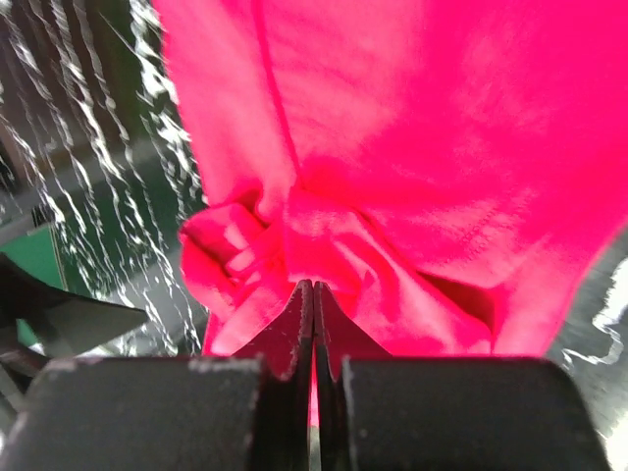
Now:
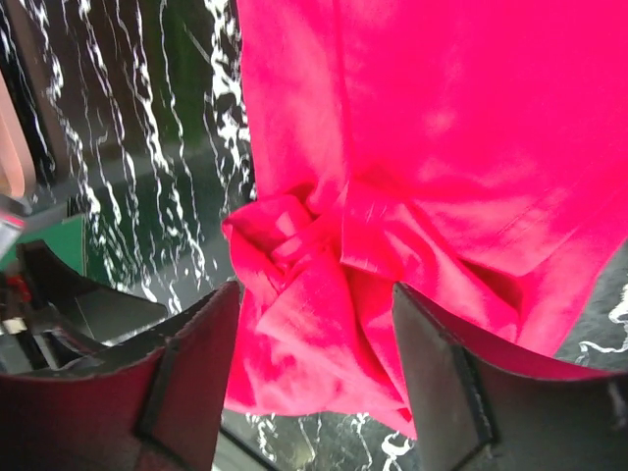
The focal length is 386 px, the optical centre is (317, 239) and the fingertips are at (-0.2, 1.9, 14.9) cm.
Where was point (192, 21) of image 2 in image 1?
[111, 10]
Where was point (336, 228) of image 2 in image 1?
[281, 241]
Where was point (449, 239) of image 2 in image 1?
[407, 251]
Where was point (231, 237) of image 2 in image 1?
[183, 250]
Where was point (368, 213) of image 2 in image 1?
[313, 224]
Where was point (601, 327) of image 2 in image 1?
[585, 336]
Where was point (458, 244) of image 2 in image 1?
[417, 256]
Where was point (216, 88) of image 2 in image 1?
[149, 87]
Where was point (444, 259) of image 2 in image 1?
[403, 274]
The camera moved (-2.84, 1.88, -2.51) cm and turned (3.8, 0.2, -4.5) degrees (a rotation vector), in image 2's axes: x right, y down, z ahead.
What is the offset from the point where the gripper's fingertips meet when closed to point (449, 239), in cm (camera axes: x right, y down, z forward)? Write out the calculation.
Same point in image 1: (407, 251)
Lens distortion: small
Corrected for the turn = (407, 251) rotated by (-3.8, -0.2, 4.5) degrees = (404, 284)
Parallax in x = 404 - 449 = -45 px
Pixels from centre = 404 - 317 = 87 px
Depth = (focal length * move right - pixels from centre * move ahead) / parallax = (386 * (-2.84) - 87 * (-2.51)) / (-45) = (-1096.24 - (-218.37)) / (-45) = -877.87 / (-45) = 19.5 cm
Right of the camera = (x - centre x) * depth / focal length = (449 - 317) * 19.5 / 386 = 6.7 cm
Down from the camera = (y - centre y) * depth / focal length = (239 - 239) * 19.5 / 386 = 0.0 cm
From the fingertips = (right, down, depth) - fingertips = (6.7, 0.0, 19.5) - (-0.2, 1.9, 14.9) = (6.9, -1.9, 4.6) cm
If I closed now, would that point be between the fingertips? no
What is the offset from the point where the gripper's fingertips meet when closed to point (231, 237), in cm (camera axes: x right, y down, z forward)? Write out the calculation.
Same point in image 1: (183, 250)
Lens distortion: small
Corrected for the turn = (183, 250) rotated by (-3.8, -0.2, 4.5) degrees = (180, 265)
Parallax in x = 180 - 231 = -51 px
Pixels from centre = 180 - 317 = -137 px
Depth = (focal length * move right - pixels from centre * move ahead) / parallax = (386 * (-2.84) - (-137) * (-2.51)) / (-51) = (-1096.24 - 343.87) / (-51) = -1440.11 / (-51) = 28.2 cm
Right of the camera = (x - centre x) * depth / focal length = (231 - 317) * 28.2 / 386 = -6.3 cm
Down from the camera = (y - centre y) * depth / focal length = (237 - 239) * 28.2 / 386 = -0.1 cm
From the fingertips = (right, down, depth) - fingertips = (-6.3, -0.1, 28.2) - (-0.2, 1.9, 14.9) = (-6.1, -2.0, 13.3) cm
If I closed now, would that point be between the fingertips? no
